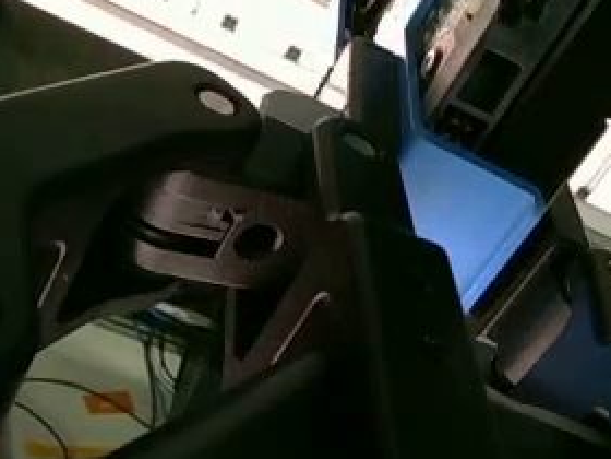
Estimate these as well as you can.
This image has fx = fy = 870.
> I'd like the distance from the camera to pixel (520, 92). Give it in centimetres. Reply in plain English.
Relative to the camera, pixel (520, 92) sits at a depth of 12.6 centimetres.
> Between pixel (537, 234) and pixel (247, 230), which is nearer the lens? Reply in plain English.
Checking pixel (247, 230) against pixel (537, 234), the one with less depth is pixel (247, 230).
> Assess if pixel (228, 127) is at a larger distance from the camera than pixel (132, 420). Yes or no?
no
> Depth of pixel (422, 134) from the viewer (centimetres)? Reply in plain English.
The camera sees pixel (422, 134) at a depth of 12.7 centimetres.
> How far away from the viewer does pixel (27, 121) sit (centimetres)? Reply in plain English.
In camera coordinates, pixel (27, 121) has a depth of 9.3 centimetres.
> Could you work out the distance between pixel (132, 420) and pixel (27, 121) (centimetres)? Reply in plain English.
The Euclidean distance from pixel (132, 420) to pixel (27, 121) measures 159.4 centimetres.
